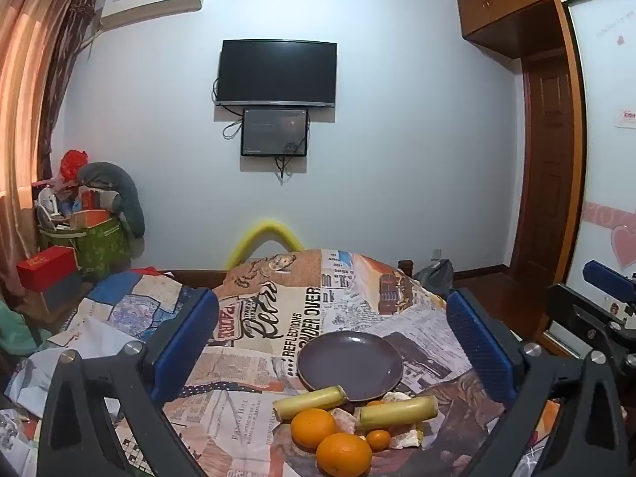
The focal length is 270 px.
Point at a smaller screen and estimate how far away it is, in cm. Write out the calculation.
Pixel: (274, 131)
Opposite edges: (241, 132), (308, 135)
Size in the image = sqrt((308 - 241)^2 + (135 - 132)^2) = 67 px
Actual size ≈ 40.0 cm
Distance from the camera = focal length * actual size / size in the image = 270 * 40.0 / 67 = 161.2 cm
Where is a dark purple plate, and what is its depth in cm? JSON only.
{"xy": [349, 365], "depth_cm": 45.6}
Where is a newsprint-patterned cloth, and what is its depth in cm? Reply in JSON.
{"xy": [266, 317], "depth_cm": 64.3}
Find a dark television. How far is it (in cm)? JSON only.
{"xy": [277, 72], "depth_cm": 148.0}
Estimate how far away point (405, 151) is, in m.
1.825
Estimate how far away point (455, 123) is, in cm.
187.0
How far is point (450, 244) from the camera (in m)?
2.071
